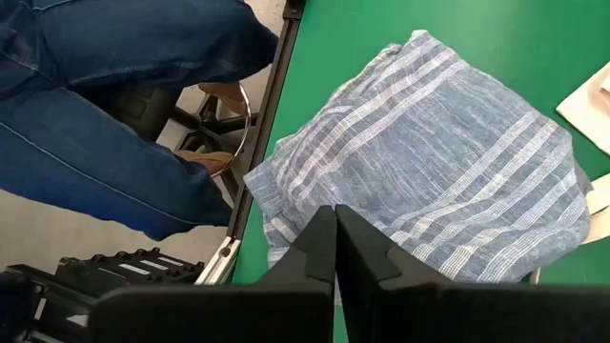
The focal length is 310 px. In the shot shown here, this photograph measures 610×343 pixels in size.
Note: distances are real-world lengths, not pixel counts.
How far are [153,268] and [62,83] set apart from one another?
1.327 ft

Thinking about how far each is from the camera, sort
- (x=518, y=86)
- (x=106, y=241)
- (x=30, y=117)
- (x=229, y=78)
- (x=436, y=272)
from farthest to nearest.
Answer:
1. (x=106, y=241)
2. (x=229, y=78)
3. (x=30, y=117)
4. (x=518, y=86)
5. (x=436, y=272)

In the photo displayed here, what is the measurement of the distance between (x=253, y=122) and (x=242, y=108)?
62 mm

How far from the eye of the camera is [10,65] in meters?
0.503

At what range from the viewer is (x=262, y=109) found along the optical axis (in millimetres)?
373

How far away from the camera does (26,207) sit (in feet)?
5.005

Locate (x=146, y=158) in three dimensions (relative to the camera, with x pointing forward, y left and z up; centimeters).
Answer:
(55.6, 28.9, 2.7)

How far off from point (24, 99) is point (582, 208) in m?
0.745

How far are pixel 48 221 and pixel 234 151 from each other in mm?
1080

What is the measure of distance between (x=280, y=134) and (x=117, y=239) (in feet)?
4.525

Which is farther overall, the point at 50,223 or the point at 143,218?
the point at 50,223

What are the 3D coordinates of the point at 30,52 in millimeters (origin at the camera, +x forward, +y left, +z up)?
(525, 472, 207)

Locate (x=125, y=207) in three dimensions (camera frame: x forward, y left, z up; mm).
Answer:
(541, 318, -60)

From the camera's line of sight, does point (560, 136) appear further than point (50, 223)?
No

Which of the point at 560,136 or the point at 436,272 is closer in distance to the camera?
the point at 436,272

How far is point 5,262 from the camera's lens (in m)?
1.496

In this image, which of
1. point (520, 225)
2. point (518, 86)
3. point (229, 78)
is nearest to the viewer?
point (520, 225)

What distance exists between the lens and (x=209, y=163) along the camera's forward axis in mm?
1061

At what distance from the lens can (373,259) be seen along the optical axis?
68mm

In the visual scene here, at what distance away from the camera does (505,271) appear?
0.516 ft

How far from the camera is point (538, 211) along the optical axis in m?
0.202

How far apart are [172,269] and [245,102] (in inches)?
28.61

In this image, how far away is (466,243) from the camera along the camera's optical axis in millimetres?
171
